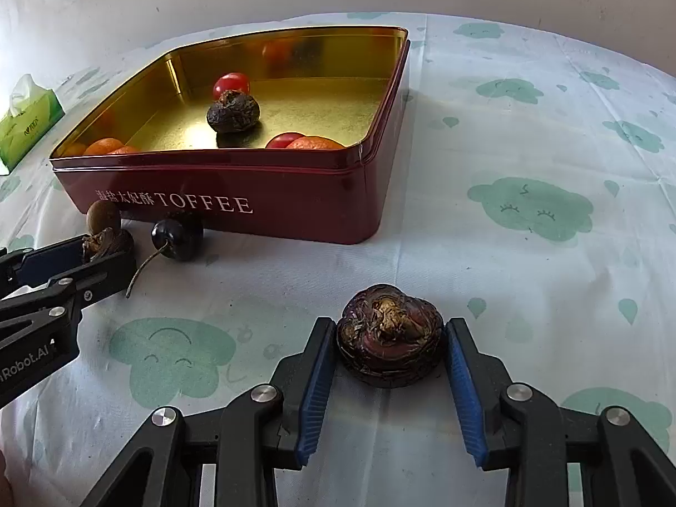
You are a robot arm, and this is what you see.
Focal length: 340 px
If the aim is to nudge the tomato at pixel (235, 80) so it ends up further from the dark fruit at pixel (389, 336), should the gripper contact the tomato at pixel (235, 80) on its left or right side from the camera's perspective? -> right
If the arm swaps the places of the tomato at pixel (235, 80) and the dark fruit at pixel (389, 336), which way does the dark fruit at pixel (389, 336) travel in the image, right or left? -> left
If someone viewed this photo upside down, would the tomato at pixel (235, 80) look lower than the dark fruit at pixel (389, 336) to them? -> yes
